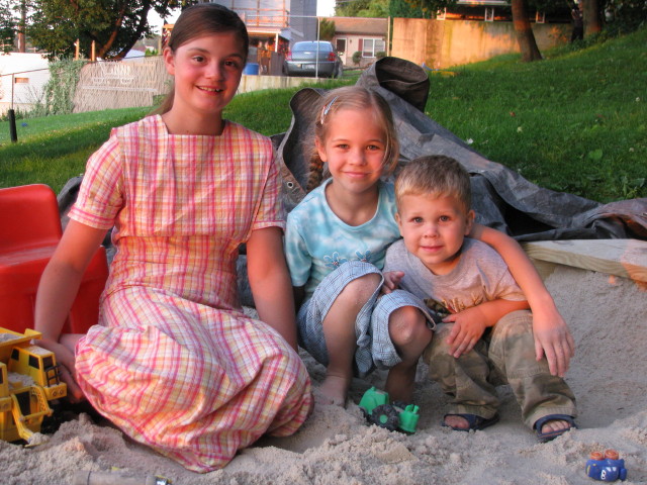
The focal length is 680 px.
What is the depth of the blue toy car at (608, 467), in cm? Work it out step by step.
Edges: (585, 469), (626, 469)
Actual size ≈ 10.7 cm
Size in pixels = 626 − 585 = 41 px
Depth = focal length × actual size / size in pixels = 680 × 10.7 / 41 = 177.5 cm
